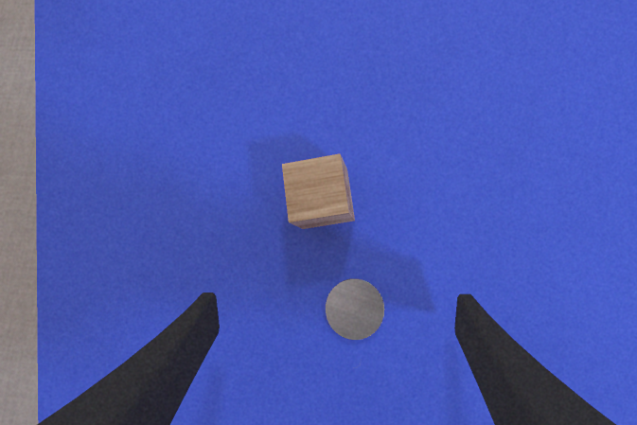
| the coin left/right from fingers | right: 0.6 centimetres |
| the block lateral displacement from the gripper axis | left: 0.6 centimetres |
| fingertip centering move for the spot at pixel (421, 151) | right: 3.3 centimetres; up: 4.8 centimetres |
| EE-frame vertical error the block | up: 3.7 centimetres |
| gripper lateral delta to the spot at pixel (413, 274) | right: 2.8 centimetres |
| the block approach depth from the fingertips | 1.5 centimetres |
